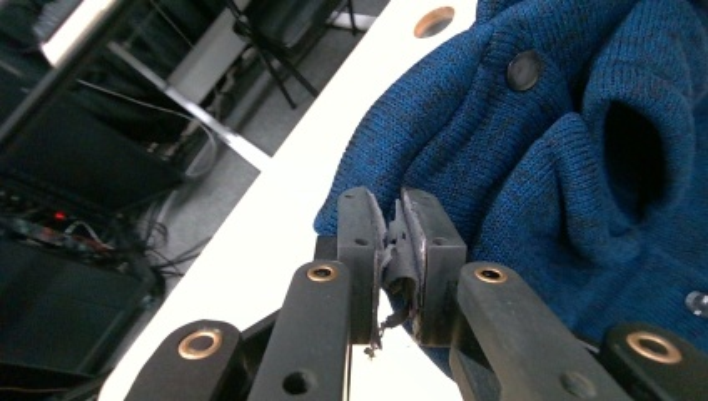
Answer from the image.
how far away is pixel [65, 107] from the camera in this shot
127.7 cm
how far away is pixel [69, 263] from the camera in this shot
126.1 cm
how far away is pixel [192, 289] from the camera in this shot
39.9 cm
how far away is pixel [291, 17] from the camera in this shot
107.1 cm
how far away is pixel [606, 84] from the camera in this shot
11.1 cm
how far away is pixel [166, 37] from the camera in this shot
171.1 cm
